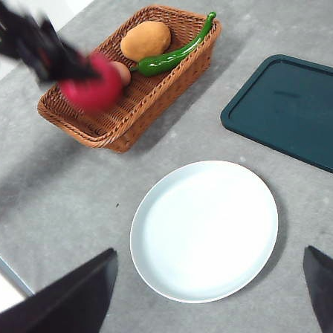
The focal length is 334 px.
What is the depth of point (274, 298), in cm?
35.7
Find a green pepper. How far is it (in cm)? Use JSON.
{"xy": [177, 50], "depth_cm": 55.7}
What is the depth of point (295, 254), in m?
0.377
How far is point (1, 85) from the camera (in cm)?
73.6
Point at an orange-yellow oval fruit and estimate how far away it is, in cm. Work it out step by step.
Pixel: (145, 41)
Endpoints: (120, 49), (169, 32)
Span in the image = sqrt((169 - 120)^2 + (49 - 32)^2) = 52 px
Real span ≈ 9.1 cm
Depth = focal length * real span / span in the image = 334 * 9.1 / 52 = 58.5 cm
